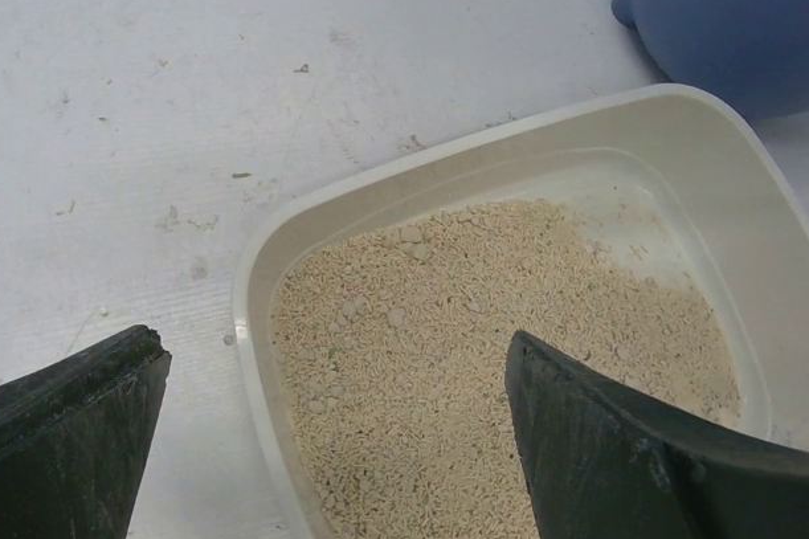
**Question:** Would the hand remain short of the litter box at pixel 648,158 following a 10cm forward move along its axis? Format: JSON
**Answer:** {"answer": true}

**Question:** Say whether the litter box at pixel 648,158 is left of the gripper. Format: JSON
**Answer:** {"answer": false}

